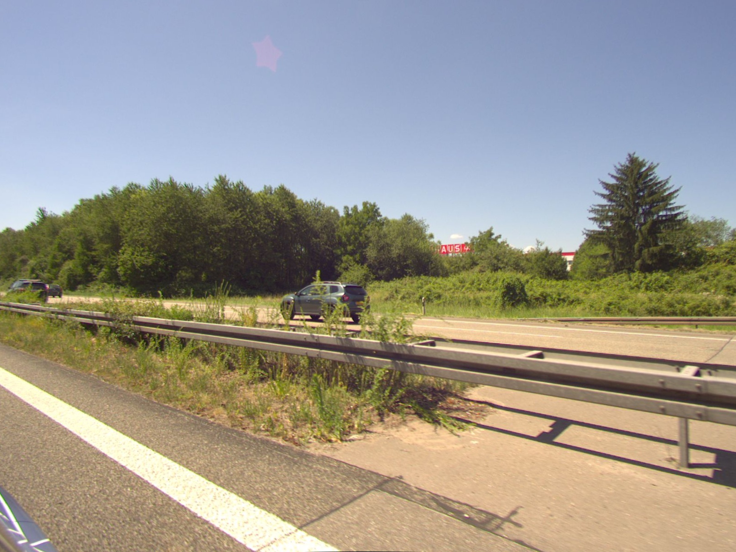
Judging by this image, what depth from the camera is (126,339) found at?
33.8 ft

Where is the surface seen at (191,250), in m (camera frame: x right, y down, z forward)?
(-25.82, -3.53, 66.90)

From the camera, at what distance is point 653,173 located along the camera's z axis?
51.6 metres

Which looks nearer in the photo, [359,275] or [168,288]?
[168,288]

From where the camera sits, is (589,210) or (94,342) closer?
(94,342)

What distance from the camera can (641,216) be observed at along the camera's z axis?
50941 mm

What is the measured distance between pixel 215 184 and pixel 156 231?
497 inches

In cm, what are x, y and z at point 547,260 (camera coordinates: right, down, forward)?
(2458, -205, 6299)

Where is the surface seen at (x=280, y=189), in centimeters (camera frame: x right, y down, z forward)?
(-1494, -1427, 7818)

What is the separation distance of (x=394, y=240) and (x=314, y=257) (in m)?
15.3

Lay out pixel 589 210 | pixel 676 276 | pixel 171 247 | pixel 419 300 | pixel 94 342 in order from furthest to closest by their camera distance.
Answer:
pixel 171 247, pixel 589 210, pixel 676 276, pixel 419 300, pixel 94 342

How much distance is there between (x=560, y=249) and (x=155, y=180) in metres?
58.4

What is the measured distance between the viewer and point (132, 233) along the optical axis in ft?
216

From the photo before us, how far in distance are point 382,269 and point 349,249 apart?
21.4ft

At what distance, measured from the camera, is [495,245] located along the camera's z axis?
62867 millimetres

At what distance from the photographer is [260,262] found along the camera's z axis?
7156cm

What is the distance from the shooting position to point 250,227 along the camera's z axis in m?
72.3

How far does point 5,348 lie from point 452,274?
2354 inches

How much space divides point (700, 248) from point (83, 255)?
291ft

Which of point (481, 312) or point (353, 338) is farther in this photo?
point (481, 312)

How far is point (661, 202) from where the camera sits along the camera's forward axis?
50552 millimetres

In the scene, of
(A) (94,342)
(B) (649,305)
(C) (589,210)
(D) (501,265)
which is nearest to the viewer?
(A) (94,342)

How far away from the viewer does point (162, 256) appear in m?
62.9
